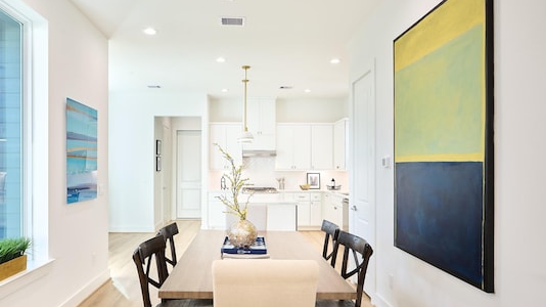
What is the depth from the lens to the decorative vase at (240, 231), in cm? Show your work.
Opposite edges: (227, 234), (257, 234)
True span across the line of sight ≈ 21.0 cm
Apparent span = 257 − 227 = 30 px
Focal length ≈ 350 px
Distance from the camera = focal length × true span / apparent span = 350 × 21.0 / 30 = 245.0 cm
